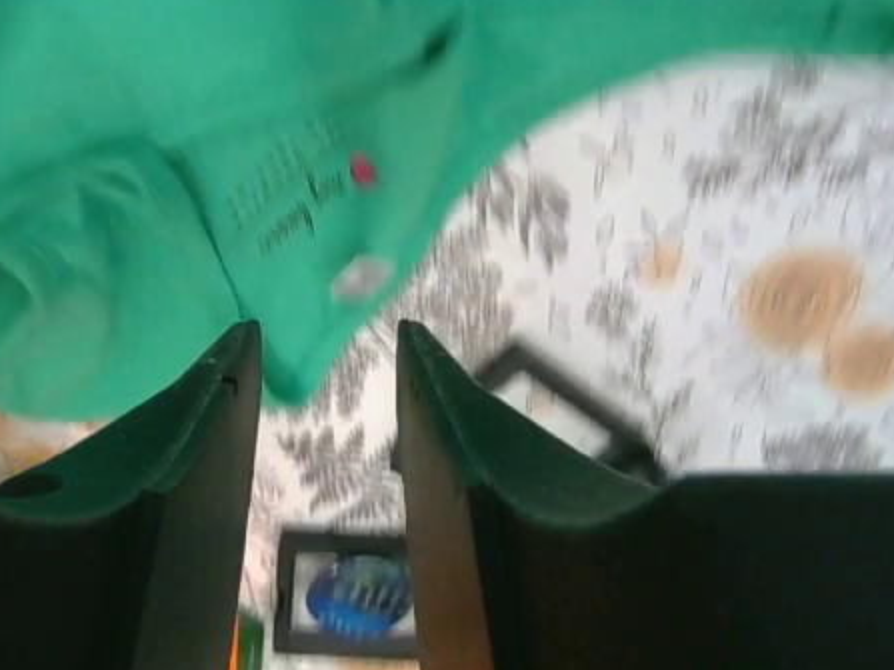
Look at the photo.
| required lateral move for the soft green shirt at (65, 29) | Left. |
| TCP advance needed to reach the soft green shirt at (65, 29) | 106 mm. |
